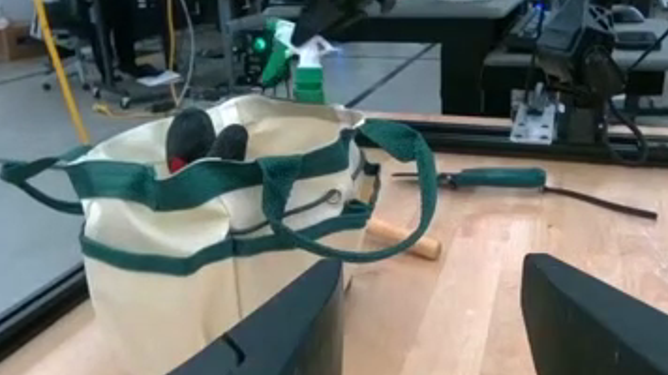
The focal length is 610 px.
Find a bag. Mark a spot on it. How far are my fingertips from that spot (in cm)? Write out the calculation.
Where the fingertips would meet: at (429, 277), depth: about 11.0 cm
Bag: at (203, 237), depth: about 31.9 cm
Ahead = object depth - fingertip depth = 31.9 - 11.0 = 20.9 cm
Right of the fingertips: about -9.9 cm
Down from the fingertips: about 1.6 cm
Distance = sqrt(ahead^2 + right^2 + down^2) = sqrt(20.9^2 + (-9.9)^2 + 1.6^2) = 23.2 cm
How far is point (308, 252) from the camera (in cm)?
35.1
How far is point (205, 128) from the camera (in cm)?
38.5
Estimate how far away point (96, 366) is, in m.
0.384
